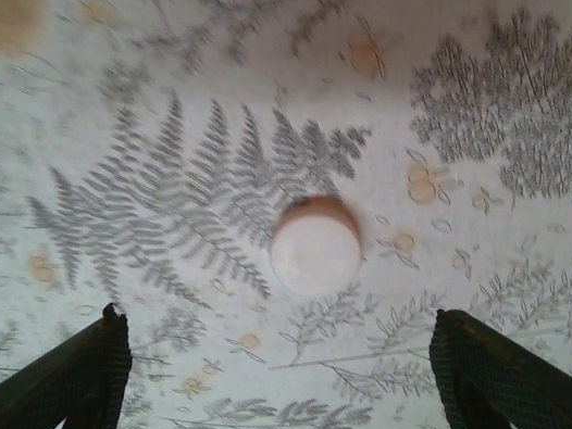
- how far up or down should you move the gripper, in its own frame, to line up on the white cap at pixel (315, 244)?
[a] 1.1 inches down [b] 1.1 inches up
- [a] 1.1 inches down
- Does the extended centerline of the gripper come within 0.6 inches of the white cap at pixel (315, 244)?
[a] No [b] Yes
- [a] No
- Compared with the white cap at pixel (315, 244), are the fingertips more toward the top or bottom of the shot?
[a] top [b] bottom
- [b] bottom
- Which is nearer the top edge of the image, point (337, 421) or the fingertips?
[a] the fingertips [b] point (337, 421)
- [a] the fingertips
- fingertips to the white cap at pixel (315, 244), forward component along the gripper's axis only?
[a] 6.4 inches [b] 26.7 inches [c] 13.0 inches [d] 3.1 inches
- [d] 3.1 inches
